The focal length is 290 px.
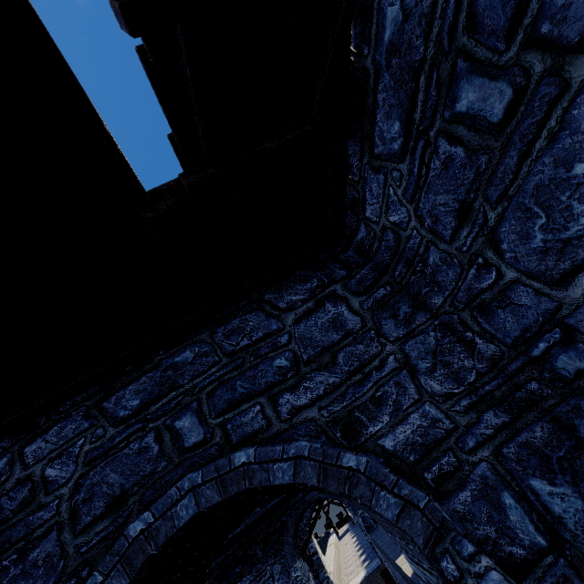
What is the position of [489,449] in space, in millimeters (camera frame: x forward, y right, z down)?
(2445, 1654, 1318)

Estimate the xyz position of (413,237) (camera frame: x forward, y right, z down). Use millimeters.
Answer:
(2930, 1222, -545)

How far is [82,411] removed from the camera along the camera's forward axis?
308cm

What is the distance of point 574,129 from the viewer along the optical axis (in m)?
1.49

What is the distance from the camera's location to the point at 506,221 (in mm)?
2035

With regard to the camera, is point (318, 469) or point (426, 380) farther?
point (426, 380)

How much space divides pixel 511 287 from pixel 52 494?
4337 mm

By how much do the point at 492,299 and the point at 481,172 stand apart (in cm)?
108

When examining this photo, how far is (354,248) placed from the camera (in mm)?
3785

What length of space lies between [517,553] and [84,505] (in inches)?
137

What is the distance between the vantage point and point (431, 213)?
8.45 ft

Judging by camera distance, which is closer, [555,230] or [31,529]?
[555,230]

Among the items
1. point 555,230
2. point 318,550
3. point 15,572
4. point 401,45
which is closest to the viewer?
point 555,230

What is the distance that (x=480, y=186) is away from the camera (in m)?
2.07

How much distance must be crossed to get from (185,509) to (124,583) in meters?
0.58

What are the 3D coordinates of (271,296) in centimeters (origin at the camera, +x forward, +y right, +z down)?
(364, -26, 5)

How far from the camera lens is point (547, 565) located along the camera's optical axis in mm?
2020

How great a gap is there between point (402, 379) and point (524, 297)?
1.24 metres

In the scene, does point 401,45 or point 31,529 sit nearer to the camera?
point 401,45

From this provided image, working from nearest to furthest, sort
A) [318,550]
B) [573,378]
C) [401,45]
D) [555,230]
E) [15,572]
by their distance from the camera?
[555,230], [401,45], [573,378], [15,572], [318,550]

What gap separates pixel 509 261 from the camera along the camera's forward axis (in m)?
2.17

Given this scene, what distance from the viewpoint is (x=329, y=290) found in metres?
3.58

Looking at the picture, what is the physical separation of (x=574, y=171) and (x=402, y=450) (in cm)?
230
